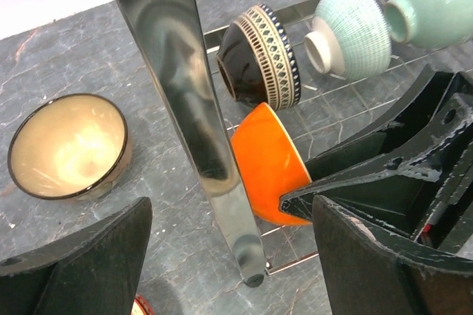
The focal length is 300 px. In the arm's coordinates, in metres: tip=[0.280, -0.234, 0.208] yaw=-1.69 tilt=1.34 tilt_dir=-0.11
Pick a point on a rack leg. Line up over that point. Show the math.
Rack leg: at (203, 131)
Where the gripper would land: (230, 203)
Gap right in the picture ≈ -0.008 m
Gap up in the picture ≈ 0.017 m
Picture right, in the arm's axes = (cos(yaw), sin(yaw)) = (cos(-1.69), sin(-1.69)) = (-0.119, -0.993)
Picture up, in the arm's axes = (-sin(yaw), cos(yaw)) = (0.993, -0.119)
Move = gap right · picture right + gap up · picture up = -0.008 · (-0.119, -0.993) + 0.017 · (0.993, -0.119) = (0.018, 0.006) m
Goal = tip + move = (0.280, -0.234) + (0.018, 0.006) = (0.298, -0.228) m
Distance to move = √(0.018² + 0.006²) = 0.019 m
Lined up before the move (within 0.02 m)? 0.019 < 0.02, so yes
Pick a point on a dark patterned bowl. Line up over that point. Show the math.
Dark patterned bowl: at (262, 45)
Where the gripper would land: (230, 203)
Gap right in the picture ≈ 0.026 m
Gap up in the picture ≈ 0.168 m
Picture right, in the arm's axes = (cos(yaw), sin(yaw)) = (cos(-1.69), sin(-1.69)) = (-0.119, -0.993)
Picture up, in the arm's axes = (-sin(yaw), cos(yaw)) = (0.993, -0.119)
Move = gap right · picture right + gap up · picture up = 0.026 · (-0.119, -0.993) + 0.168 · (0.993, -0.119) = (0.164, -0.046) m
Goal = tip + move = (0.280, -0.234) + (0.164, -0.046) = (0.444, -0.280) m
Distance to move = √(0.164² + (-0.046)²) = 0.170 m
Lined up before the move (within 0.02 m)? 0.170 ≥ 0.02, so no
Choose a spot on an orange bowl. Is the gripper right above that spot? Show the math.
Orange bowl: at (268, 172)
Where the gripper would land: (230, 203)
Gap right in the picture ≈ 0.025 m
Gap up in the picture ≈ 0.044 m
Picture right, in the arm's axes = (cos(yaw), sin(yaw)) = (cos(-1.69), sin(-1.69)) = (-0.119, -0.993)
Picture up, in the arm's axes = (-sin(yaw), cos(yaw)) = (0.993, -0.119)
Move = gap right · picture right + gap up · picture up = 0.025 · (-0.119, -0.993) + 0.044 · (0.993, -0.119) = (0.041, -0.030) m
Goal = tip + move = (0.280, -0.234) + (0.041, -0.030) = (0.321, -0.264) m
Distance to move = √(0.041² + (-0.030)²) = 0.051 m
Lined up (within 0.02 m)? 0.051 ≥ 0.02, so no
